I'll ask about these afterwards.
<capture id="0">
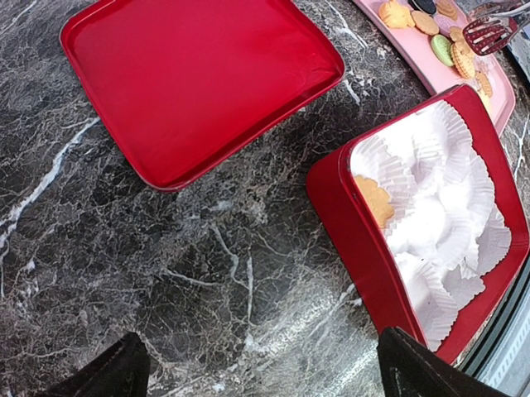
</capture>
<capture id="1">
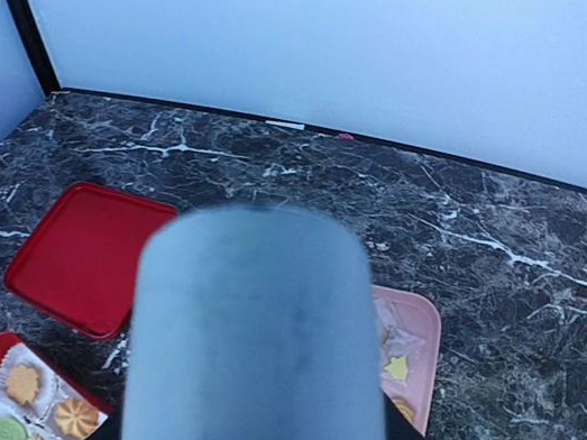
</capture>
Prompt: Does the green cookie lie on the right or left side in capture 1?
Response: left

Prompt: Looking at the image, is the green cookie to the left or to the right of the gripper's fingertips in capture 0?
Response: right

